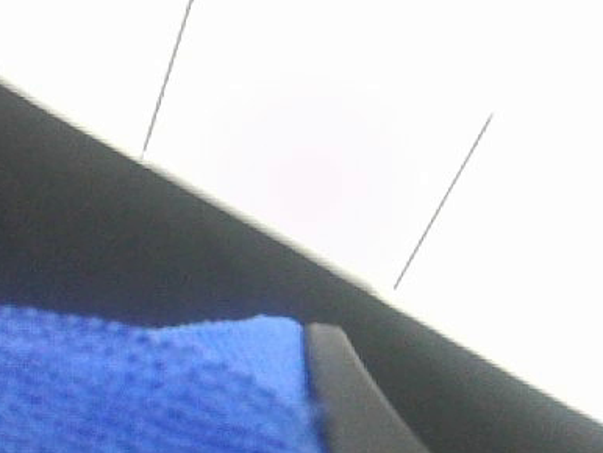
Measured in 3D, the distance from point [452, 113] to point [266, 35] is 19.4 centimeters.
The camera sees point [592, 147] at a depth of 70.9 centimeters.
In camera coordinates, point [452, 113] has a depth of 73.2 centimeters.
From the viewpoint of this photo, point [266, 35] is 75.0 centimeters away.
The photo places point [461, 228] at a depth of 79.9 centimeters.
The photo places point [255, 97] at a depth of 78.8 centimeters.
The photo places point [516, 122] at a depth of 71.8 centimeters.
